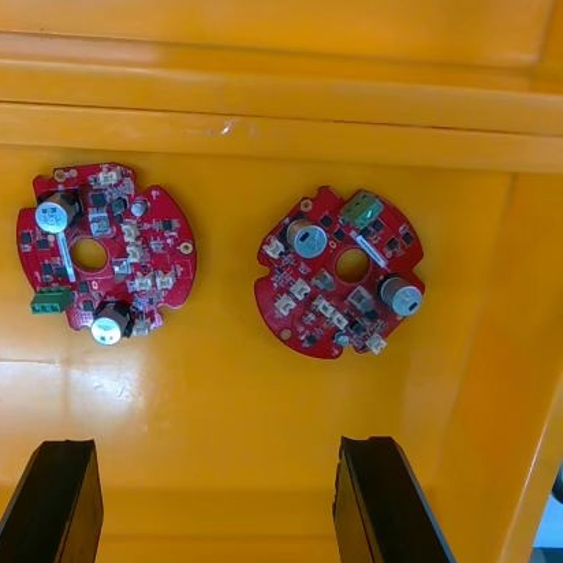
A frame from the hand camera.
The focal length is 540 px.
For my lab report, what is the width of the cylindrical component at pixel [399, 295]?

0.015 m

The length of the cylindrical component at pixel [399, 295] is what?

0.021 m

